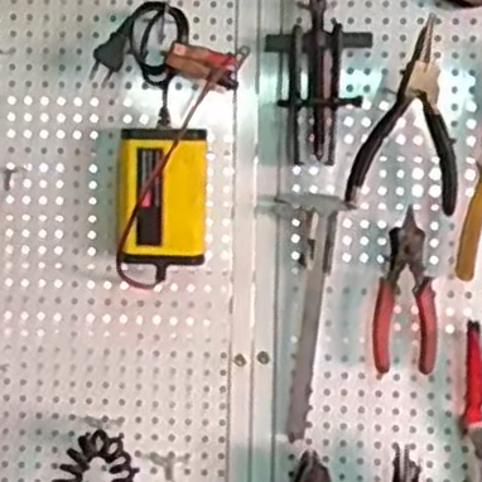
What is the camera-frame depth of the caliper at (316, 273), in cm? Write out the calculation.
Edges: (275, 196), (302, 439)
Actual size across the line of sight ≈ 23.1 cm
Size in the image = √((302 − 275)² + (439 − 196)²) = 244 px
Focal length ≈ 890 px
Depth = focal length × actual size ÷ size in the image = 890 × 23.1 ÷ 244 = 84.3 cm
